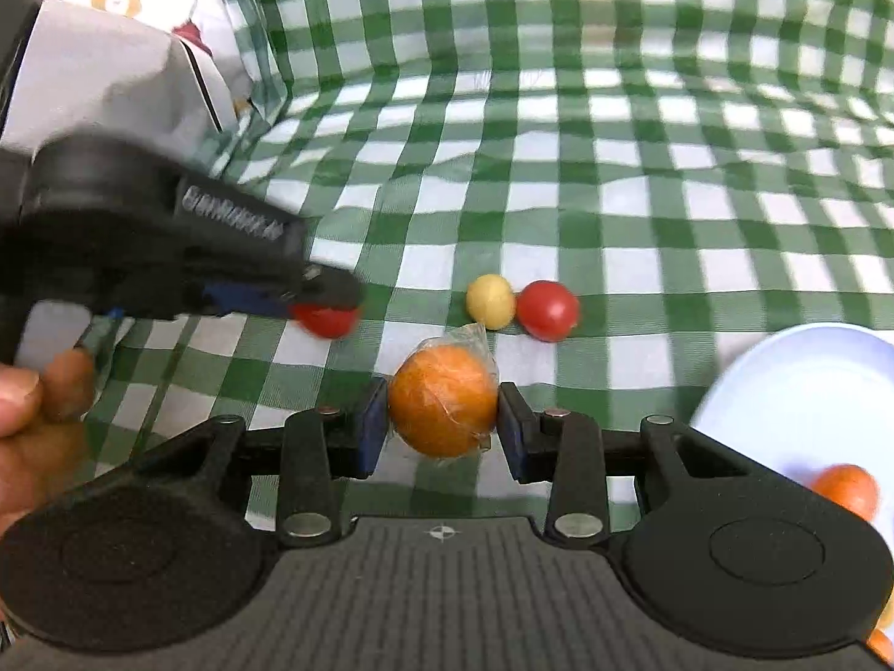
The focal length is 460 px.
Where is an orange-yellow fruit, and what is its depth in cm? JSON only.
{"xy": [442, 394], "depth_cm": 12.0}
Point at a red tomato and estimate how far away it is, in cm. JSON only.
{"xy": [548, 310], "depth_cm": 23.0}
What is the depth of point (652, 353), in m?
0.220
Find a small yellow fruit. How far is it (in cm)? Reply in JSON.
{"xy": [490, 299], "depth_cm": 23.9}
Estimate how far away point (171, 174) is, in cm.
9.1
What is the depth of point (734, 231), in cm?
25.3
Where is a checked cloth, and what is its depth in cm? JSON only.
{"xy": [661, 93], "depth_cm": 35.2}
